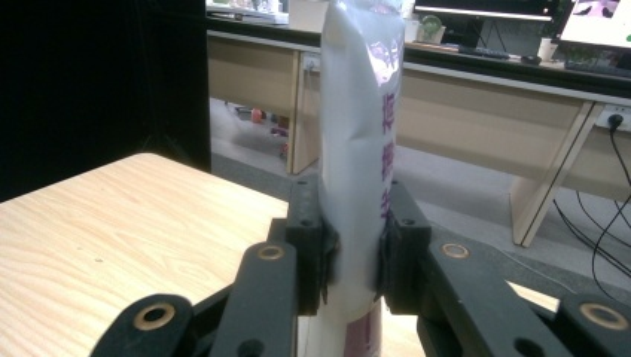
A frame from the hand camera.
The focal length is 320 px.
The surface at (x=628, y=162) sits 112 centimetres from the camera.
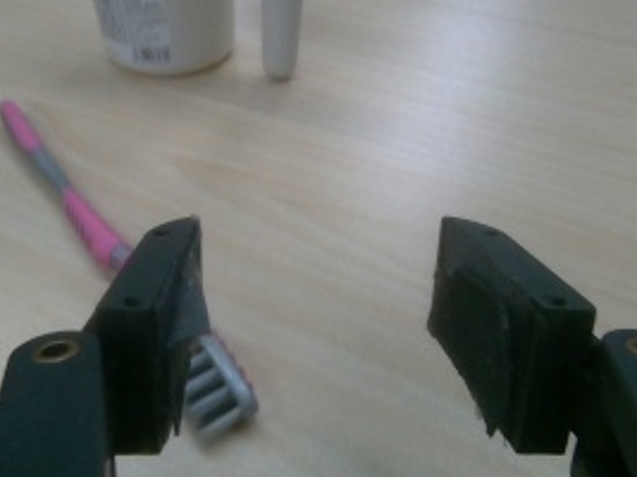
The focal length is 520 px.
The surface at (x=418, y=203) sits 20 centimetres from the camera.
